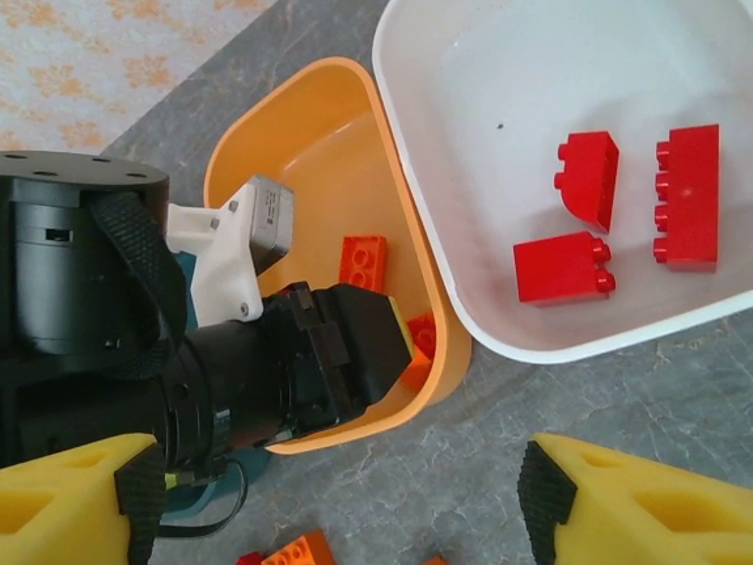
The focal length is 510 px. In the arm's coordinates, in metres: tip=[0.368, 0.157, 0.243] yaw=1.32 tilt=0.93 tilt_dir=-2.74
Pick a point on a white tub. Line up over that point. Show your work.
White tub: at (544, 33)
Spot straight below the gripper: (613, 413)
Error right in the picture ≈ -0.011 m
Error up in the picture ≈ 0.227 m
Picture right, in the arm's axes = (cos(yaw), sin(yaw)) = (cos(1.32), sin(1.32)) = (0.248, 0.969)
Picture up, in the arm's axes = (-sin(yaw), cos(yaw)) = (-0.969, 0.248)
Move = error right × picture right + error up × picture up = -0.011 × (0.248, 0.969) + 0.227 × (-0.969, 0.248) = (-0.223, 0.046) m
Goal = tip + move = (0.368, 0.157) + (-0.223, 0.046) = (0.145, 0.203) m
Length of the move = √((-0.223)² + 0.046²) = 0.228 m
Lined up before the move (within 0.02 m)? 0.228 ≥ 0.02, so no
